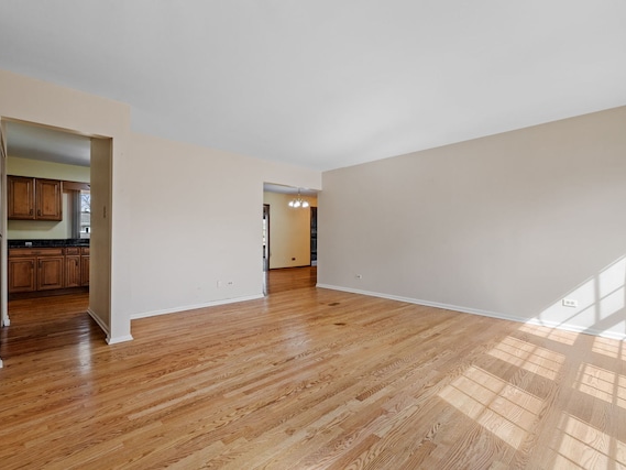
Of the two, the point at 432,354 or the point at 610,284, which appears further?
the point at 610,284

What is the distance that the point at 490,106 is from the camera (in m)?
3.33

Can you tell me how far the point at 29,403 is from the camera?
6.53 feet

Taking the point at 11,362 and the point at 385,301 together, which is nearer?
the point at 11,362

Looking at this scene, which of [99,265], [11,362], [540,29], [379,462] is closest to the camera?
[379,462]

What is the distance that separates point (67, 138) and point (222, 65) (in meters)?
3.18

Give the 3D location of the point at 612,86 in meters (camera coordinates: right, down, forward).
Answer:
(2.98, -1.48, 2.93)

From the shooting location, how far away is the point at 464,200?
14.8 ft

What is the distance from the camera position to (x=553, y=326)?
148 inches

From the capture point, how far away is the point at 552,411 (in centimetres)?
197

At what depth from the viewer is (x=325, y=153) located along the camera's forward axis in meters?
5.17

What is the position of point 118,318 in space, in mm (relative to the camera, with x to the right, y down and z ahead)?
(-2126, 912, 3142)

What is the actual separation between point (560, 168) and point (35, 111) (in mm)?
5823

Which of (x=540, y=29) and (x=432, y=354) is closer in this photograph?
(x=540, y=29)

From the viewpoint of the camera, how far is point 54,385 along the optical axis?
2.23 metres

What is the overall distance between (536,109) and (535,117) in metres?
0.27

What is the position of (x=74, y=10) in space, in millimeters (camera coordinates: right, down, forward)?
(-1575, -1479, 1896)

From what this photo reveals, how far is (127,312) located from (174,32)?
110 inches

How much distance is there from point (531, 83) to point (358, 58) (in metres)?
1.80

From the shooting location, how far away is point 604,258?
3.44 m

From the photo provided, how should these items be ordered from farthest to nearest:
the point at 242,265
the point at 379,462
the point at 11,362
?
the point at 242,265 → the point at 11,362 → the point at 379,462

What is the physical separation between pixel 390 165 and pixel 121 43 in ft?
14.3

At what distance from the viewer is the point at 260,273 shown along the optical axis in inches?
215
